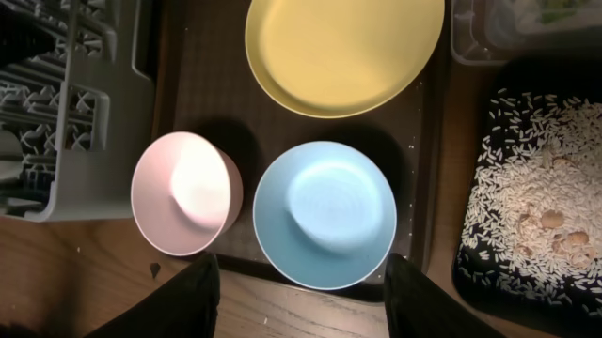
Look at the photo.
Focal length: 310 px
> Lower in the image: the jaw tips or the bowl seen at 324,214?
The jaw tips.
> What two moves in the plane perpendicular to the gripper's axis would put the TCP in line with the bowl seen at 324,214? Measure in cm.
Right by 2.4 centimetres, down by 9.1 centimetres.
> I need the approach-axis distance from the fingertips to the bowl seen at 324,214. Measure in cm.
17.5 centimetres.
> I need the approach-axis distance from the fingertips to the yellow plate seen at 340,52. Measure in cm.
24.6 centimetres.
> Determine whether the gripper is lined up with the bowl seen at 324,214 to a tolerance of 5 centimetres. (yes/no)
No.
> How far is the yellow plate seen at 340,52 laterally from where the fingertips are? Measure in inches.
Right by 1.5 inches.
